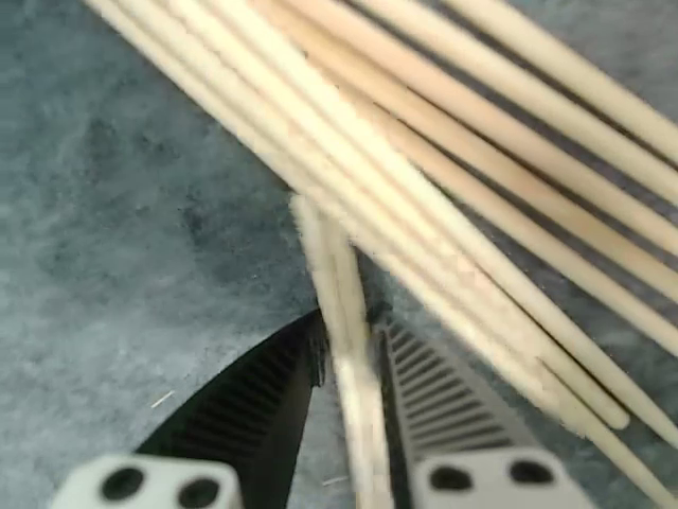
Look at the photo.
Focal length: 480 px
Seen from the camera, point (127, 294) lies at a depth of 117 millimetres.
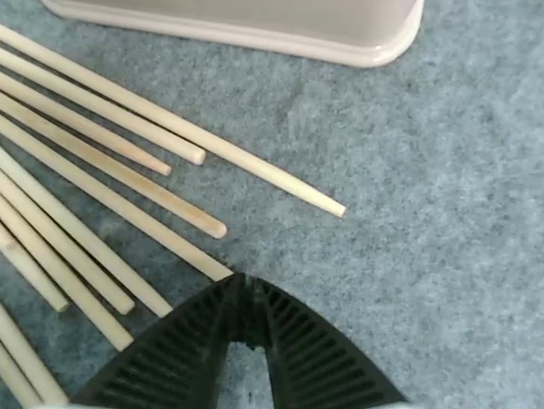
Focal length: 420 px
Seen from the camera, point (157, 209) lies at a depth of 146 millimetres.
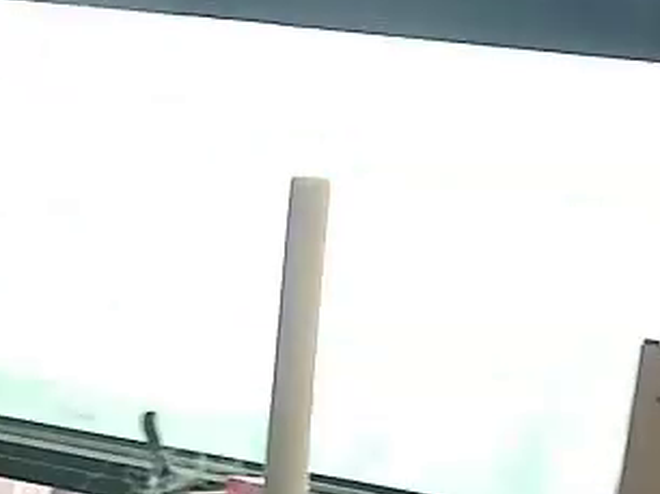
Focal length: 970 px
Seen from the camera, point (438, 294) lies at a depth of 669 millimetres.
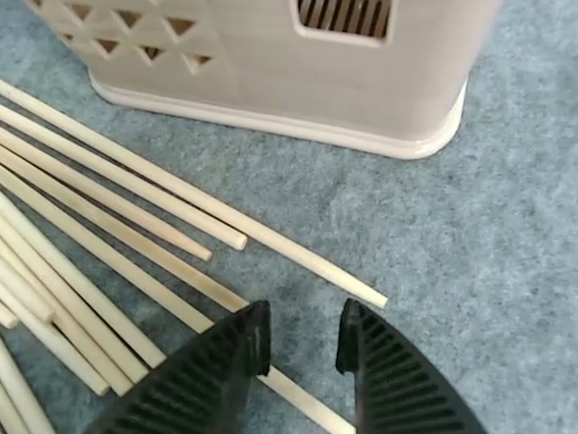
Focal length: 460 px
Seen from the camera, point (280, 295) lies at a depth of 152 millimetres.
